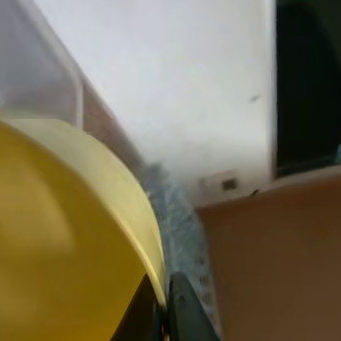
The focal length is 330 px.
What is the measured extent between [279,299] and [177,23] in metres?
0.870

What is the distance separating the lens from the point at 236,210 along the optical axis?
4.043 ft

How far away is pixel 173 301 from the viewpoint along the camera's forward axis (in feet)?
0.242

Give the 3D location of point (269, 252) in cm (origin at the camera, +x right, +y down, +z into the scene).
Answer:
(33.7, 27.9, 112.4)

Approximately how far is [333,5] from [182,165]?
0.565m

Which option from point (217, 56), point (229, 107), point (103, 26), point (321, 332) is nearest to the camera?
point (103, 26)

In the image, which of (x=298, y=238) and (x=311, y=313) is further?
(x=298, y=238)

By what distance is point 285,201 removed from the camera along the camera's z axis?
1.216m

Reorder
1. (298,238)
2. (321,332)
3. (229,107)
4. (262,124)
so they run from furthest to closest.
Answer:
1. (298,238)
2. (321,332)
3. (262,124)
4. (229,107)

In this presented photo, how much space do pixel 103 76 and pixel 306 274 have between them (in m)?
0.876

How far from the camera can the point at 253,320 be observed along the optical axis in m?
1.012

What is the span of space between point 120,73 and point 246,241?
0.758 meters

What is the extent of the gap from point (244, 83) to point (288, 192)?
63.3cm

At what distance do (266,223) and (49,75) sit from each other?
1001mm

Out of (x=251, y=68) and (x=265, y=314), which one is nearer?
(x=251, y=68)

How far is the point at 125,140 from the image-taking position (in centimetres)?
82.5

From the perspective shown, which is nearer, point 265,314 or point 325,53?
point 325,53

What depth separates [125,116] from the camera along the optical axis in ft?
2.582

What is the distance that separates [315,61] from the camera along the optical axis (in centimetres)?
72.3

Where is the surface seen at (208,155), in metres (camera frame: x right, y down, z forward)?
(0.112, -0.043, 0.977)

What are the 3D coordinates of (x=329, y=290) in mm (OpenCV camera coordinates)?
(498, 377, 1028)

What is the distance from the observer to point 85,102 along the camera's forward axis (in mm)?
638

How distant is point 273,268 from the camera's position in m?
1.091
